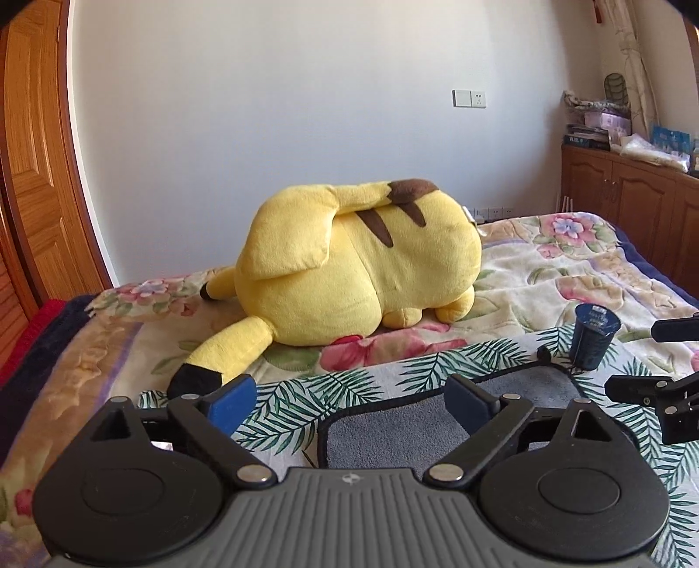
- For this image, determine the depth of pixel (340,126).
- 123.6 centimeters.
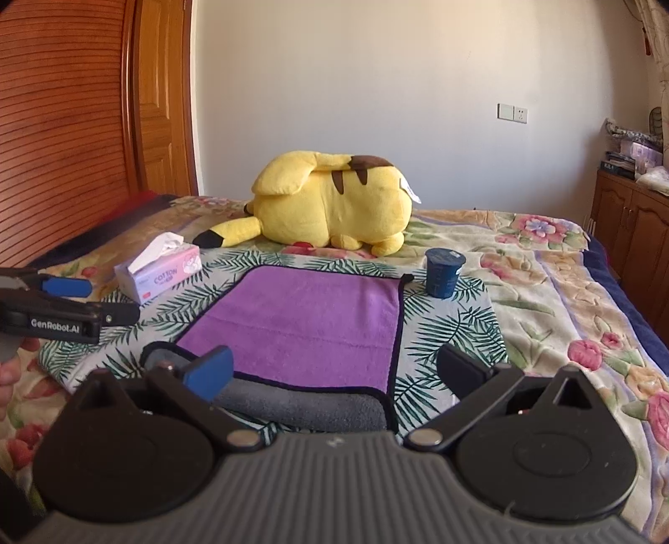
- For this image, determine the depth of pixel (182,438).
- 5.2 centimeters.
